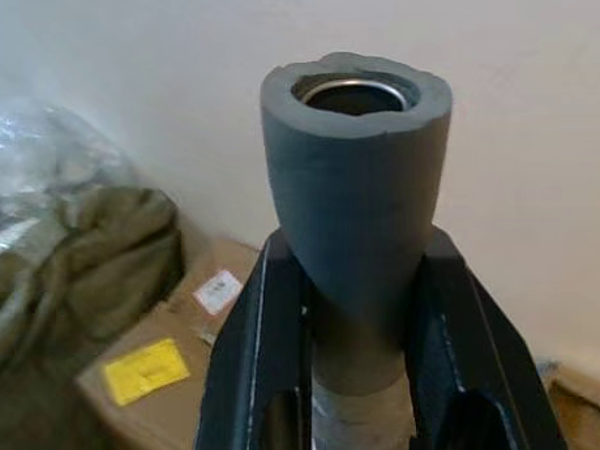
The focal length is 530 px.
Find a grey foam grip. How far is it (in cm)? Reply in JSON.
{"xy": [354, 179], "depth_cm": 6.6}
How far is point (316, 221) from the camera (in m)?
0.072
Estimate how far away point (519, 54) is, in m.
0.437
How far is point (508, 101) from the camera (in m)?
0.466
